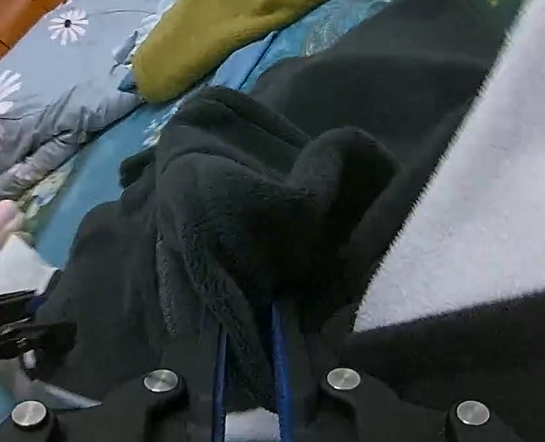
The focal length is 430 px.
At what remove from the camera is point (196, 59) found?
0.56 meters

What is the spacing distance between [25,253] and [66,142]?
0.47 m

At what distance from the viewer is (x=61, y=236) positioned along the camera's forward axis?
56.9 centimetres

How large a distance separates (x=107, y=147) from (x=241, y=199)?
0.65 meters

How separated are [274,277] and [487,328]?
0.230 ft

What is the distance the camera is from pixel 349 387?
0.08m

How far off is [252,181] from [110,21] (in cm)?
118.1

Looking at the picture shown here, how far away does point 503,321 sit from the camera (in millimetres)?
118

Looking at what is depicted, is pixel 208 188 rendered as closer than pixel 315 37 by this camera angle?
Yes

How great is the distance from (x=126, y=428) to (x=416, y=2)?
1.101ft

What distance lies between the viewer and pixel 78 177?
0.70m

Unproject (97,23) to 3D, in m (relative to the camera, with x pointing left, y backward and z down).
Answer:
(0.496, -1.047, -0.564)

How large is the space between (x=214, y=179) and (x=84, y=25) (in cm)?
118.8

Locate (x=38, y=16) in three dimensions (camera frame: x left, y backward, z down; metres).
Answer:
(0.859, -1.261, -0.747)

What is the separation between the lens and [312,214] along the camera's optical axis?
0.400 feet

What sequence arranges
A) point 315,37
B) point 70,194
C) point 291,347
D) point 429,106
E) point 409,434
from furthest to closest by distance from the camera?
point 70,194 > point 315,37 > point 429,106 > point 291,347 > point 409,434

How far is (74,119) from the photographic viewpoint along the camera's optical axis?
77.3 cm

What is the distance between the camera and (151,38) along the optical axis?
0.62m

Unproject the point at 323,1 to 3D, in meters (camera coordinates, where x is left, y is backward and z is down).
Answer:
(-0.067, -0.472, -0.270)

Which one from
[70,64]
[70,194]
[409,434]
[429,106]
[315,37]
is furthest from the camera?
[70,64]

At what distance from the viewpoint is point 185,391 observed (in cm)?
7.9

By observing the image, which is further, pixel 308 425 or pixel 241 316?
pixel 241 316

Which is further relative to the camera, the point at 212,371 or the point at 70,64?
the point at 70,64
